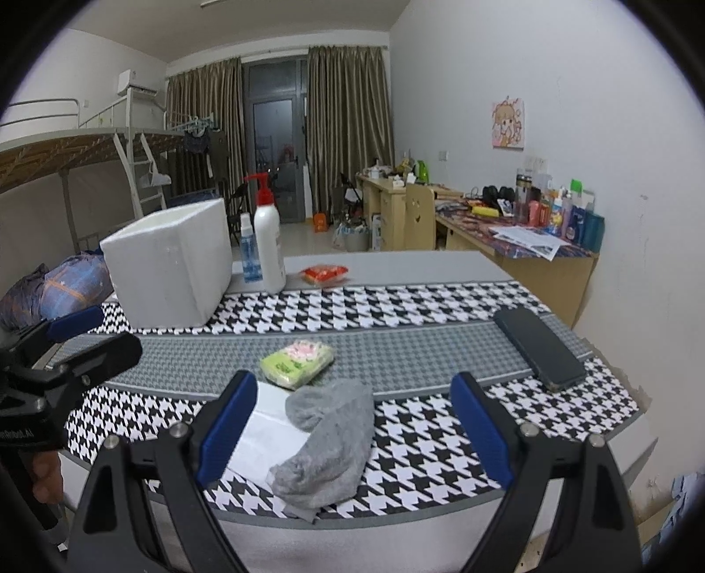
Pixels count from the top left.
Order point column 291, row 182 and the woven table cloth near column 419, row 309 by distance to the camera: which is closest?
Of point column 291, row 182 and the woven table cloth near column 419, row 309, the shallower in depth is the woven table cloth near column 419, row 309.
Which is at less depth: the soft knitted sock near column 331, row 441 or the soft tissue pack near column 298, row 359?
Looking at the soft knitted sock near column 331, row 441 and the soft tissue pack near column 298, row 359, the camera sits closer to the soft knitted sock.
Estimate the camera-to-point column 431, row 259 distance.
Point column 431, row 259 has a depth from the camera of 577mm.
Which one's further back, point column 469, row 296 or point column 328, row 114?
As for point column 469, row 296 and point column 328, row 114, the farther away is point column 328, row 114.
